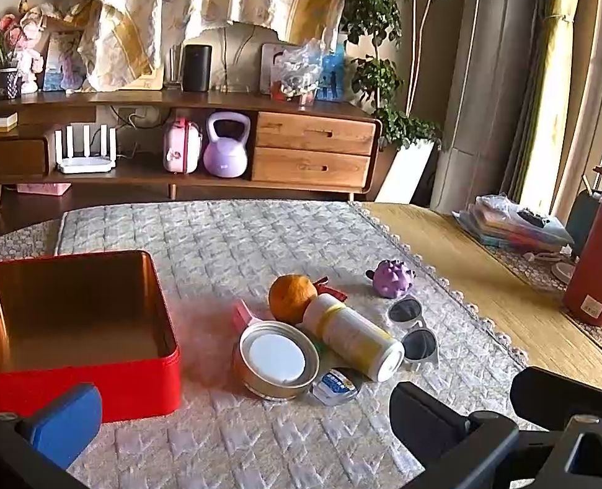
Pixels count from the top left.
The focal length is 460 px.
Q: Need the farther of the spot at pixel <298, 278> and the wooden TV cabinet at <128, 142> from the camera.
A: the wooden TV cabinet at <128, 142>
Q: Need the farther of the open red tin box at <72, 334> and the purple spiky toy at <394, 279> from the camera.
A: the purple spiky toy
Q: Need the farther of the spot at pixel <105, 67> and the small blue-labelled tin at <335, 387> from the camera.
A: the spot at pixel <105, 67>
Q: Need the farther of the spot at pixel <226, 148> and the round metal tin at <276, 359> from the camera.
A: the spot at pixel <226, 148>
Q: Need the farther of the spot at pixel <559, 316> and the spot at pixel <465, 49> from the camera.
A: the spot at pixel <465, 49>
Q: Need the farther of the spot at pixel <444, 186> and the spot at pixel <13, 50> from the camera.
A: the spot at pixel <444, 186>
